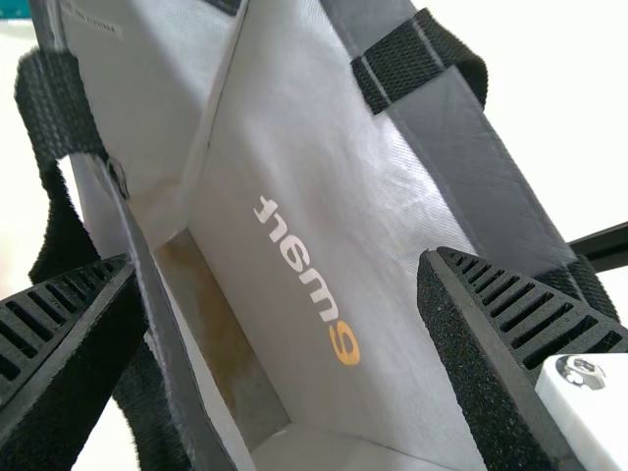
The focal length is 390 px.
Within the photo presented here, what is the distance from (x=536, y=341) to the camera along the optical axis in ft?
0.241

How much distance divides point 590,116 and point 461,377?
0.418 meters

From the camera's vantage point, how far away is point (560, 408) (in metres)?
0.058

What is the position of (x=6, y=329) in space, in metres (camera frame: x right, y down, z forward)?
(-0.060, 0.018, 0.075)

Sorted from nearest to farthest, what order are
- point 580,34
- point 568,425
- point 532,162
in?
1. point 568,425
2. point 580,34
3. point 532,162

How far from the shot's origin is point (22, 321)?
7.9 centimetres

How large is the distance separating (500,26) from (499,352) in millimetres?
468

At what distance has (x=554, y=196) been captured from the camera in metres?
0.442

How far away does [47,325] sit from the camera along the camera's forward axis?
7.8 cm

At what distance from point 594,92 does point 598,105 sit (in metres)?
0.013

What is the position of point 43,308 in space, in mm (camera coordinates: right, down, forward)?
(-59, 16, 83)

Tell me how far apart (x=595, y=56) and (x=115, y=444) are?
609 mm

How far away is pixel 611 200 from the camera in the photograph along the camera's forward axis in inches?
15.61

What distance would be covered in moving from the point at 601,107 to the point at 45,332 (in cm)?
47.5

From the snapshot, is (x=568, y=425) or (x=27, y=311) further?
(x=27, y=311)

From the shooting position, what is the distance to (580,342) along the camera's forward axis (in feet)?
0.234

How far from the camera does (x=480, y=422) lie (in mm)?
76

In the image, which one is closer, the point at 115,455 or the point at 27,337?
the point at 27,337

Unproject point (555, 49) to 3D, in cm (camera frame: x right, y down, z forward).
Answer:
(24.8, -19.0, 39.1)

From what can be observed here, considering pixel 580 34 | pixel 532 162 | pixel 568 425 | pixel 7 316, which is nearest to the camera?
pixel 568 425

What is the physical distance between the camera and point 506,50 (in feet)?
1.409

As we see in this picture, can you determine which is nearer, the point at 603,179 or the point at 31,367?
the point at 31,367

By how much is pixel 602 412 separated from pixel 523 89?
46.2 centimetres
